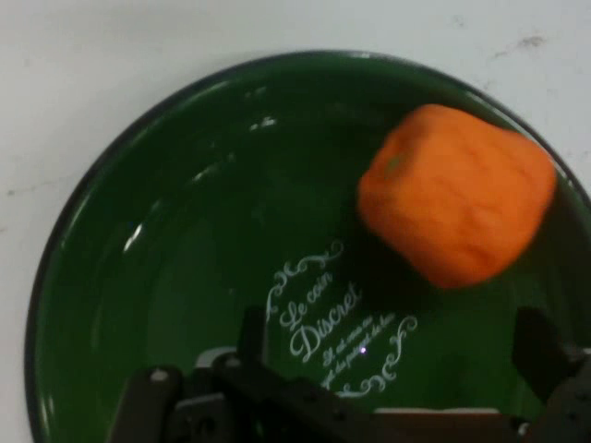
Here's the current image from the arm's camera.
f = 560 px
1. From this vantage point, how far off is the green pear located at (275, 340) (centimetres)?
Green pear not found.
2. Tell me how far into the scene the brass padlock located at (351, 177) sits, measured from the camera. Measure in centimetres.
No brass padlock in view.
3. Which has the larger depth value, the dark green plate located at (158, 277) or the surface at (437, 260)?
The dark green plate located at (158, 277).
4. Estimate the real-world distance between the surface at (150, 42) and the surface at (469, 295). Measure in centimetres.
18.2 cm.
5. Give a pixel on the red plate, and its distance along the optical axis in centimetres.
Not in view.
